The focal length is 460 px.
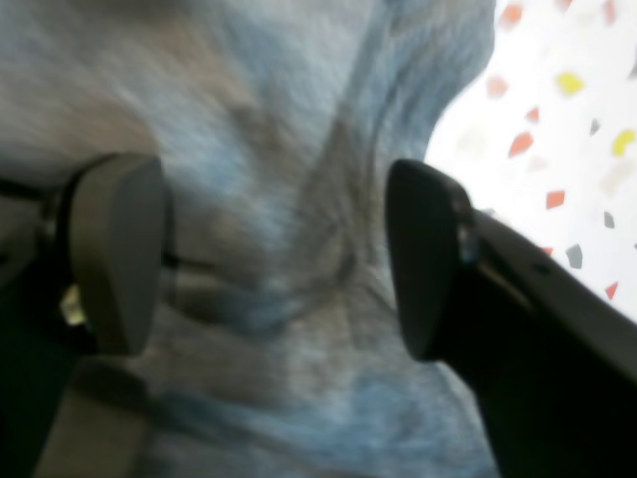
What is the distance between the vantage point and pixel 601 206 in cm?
19.9

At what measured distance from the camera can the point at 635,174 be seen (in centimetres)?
20.1

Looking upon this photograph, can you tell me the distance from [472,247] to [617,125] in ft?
0.498

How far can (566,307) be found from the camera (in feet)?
0.229

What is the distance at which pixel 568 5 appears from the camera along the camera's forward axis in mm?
182

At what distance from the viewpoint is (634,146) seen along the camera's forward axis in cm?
19.9

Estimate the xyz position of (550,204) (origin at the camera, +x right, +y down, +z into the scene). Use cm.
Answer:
(9.1, -1.4, 19.3)

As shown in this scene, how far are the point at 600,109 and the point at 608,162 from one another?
0.070 ft

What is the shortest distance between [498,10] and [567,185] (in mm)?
73

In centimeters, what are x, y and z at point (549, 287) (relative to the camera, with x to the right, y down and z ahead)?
(3.5, 0.7, 7.4)

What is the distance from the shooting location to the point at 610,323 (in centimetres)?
6.8

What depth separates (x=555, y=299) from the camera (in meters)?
0.071

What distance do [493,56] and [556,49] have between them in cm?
2.6

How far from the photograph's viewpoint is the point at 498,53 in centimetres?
17.9

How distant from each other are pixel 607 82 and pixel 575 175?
0.123 ft

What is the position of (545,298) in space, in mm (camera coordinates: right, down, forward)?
(33, 9, 72)

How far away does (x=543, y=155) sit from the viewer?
190 mm
